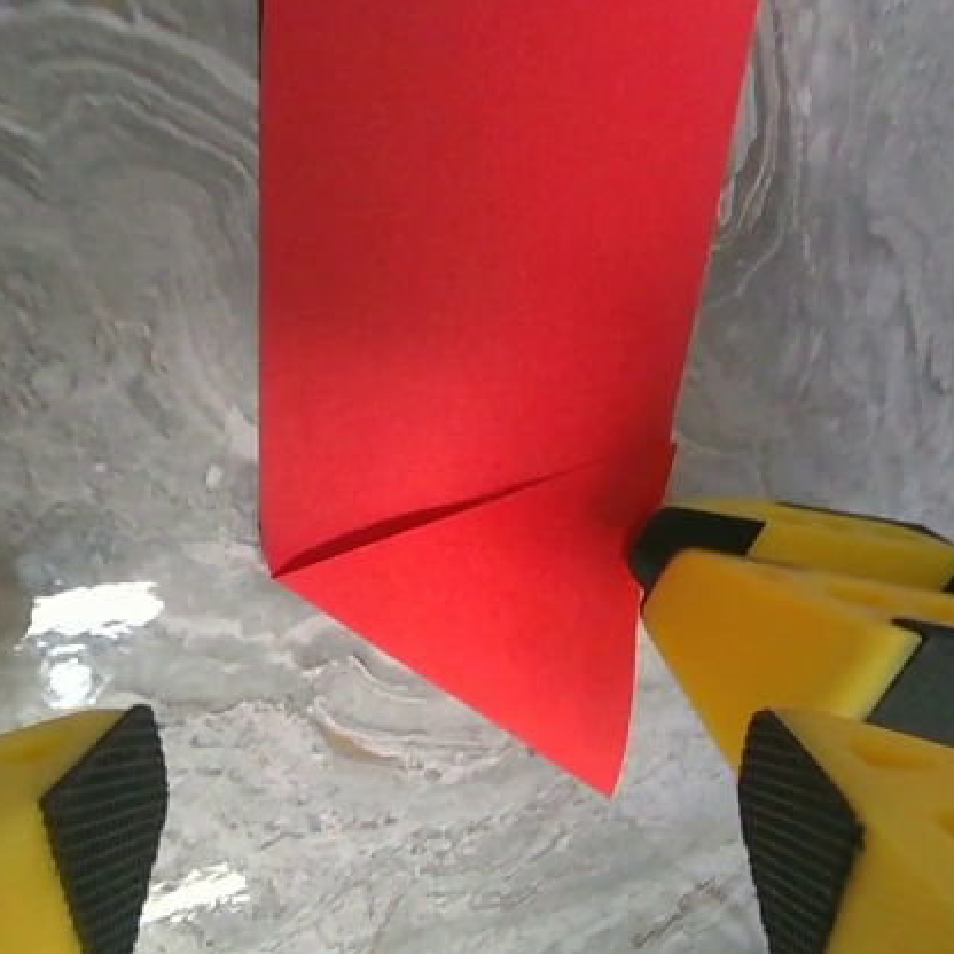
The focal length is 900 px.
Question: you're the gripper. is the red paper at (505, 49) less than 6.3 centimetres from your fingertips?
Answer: No

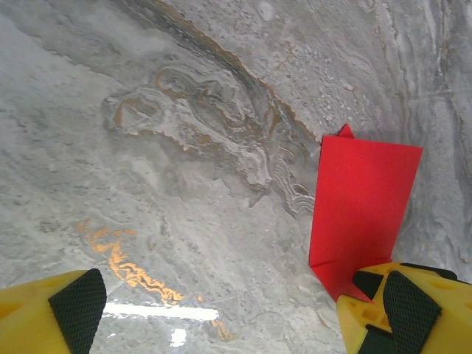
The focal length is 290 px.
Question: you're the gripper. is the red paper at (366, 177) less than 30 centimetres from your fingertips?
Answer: Yes

